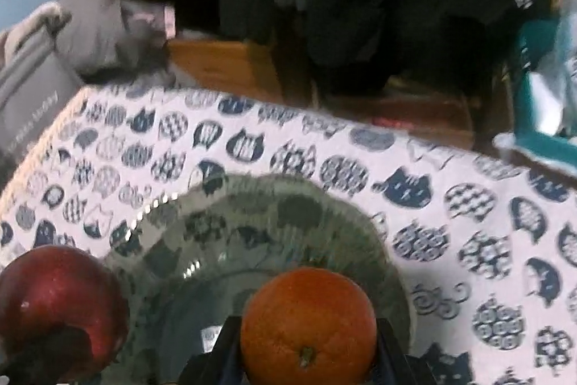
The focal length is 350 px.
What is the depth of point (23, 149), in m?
0.408
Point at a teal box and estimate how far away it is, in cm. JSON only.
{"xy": [538, 34], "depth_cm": 36.9}
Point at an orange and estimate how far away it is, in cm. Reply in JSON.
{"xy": [307, 335], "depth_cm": 9.2}
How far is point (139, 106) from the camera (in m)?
0.380
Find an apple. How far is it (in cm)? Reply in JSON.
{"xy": [51, 289], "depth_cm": 11.6}
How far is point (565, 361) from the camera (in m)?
0.193
